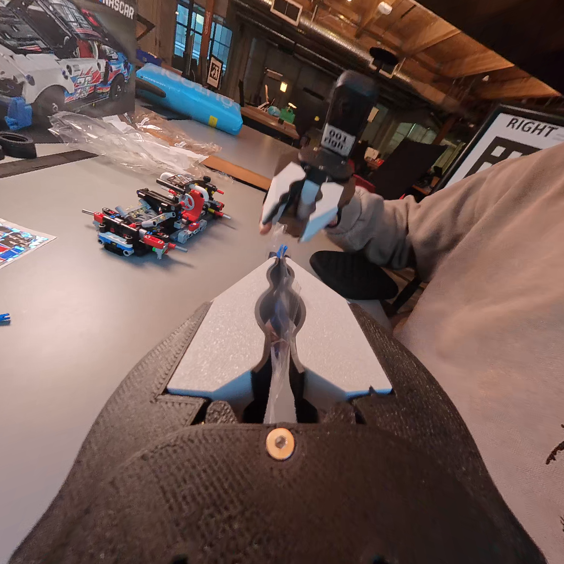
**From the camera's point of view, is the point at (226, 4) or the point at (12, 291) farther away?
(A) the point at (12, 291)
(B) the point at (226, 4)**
B

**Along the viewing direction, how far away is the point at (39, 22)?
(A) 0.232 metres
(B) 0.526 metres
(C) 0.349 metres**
C

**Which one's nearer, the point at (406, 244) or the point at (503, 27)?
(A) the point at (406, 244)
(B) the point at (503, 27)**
A

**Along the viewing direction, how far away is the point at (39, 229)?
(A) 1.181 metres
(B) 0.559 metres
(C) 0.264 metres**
C

